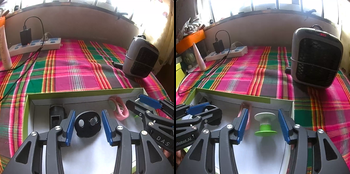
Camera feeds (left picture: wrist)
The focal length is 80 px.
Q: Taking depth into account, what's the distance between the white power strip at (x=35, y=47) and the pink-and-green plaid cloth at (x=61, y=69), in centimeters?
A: I get 17.1 centimeters.
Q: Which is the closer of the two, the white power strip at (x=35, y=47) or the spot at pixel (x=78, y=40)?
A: The white power strip at (x=35, y=47) is nearer.
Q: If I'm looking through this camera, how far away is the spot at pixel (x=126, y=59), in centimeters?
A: I'd say 22.1 centimeters.
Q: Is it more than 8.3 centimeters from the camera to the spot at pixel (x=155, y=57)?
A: Yep
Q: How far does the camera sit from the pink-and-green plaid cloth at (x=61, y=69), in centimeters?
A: About 20.3 centimeters.
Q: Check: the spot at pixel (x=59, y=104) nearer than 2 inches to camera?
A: Nope
